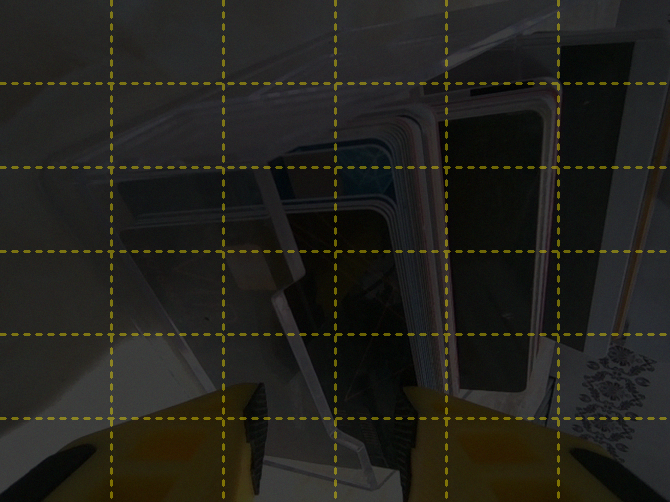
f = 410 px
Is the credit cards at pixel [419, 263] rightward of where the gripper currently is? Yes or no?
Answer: Yes.
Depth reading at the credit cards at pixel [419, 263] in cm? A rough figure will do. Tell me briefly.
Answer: 7 cm from the camera.
